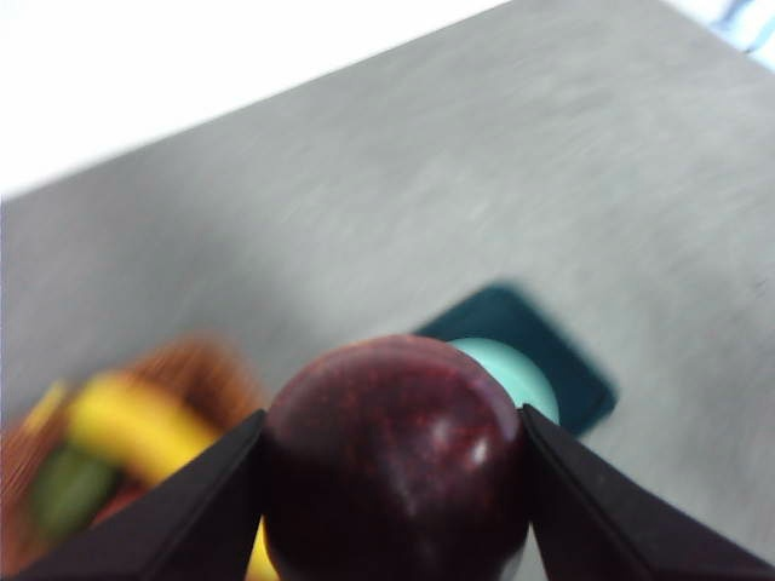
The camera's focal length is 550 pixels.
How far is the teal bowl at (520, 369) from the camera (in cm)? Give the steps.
Real size ≈ 10.3 cm
Edges: (476, 338), (560, 418)
Apparent size = √((560 - 476)² + (418 - 338)²) = 116 px
Distance from the camera = focal length × real size / apparent size = 550 × 10.3 / 116 = 48.8 cm
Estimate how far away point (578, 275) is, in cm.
57.8
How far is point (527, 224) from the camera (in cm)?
60.7
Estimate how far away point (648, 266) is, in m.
0.59
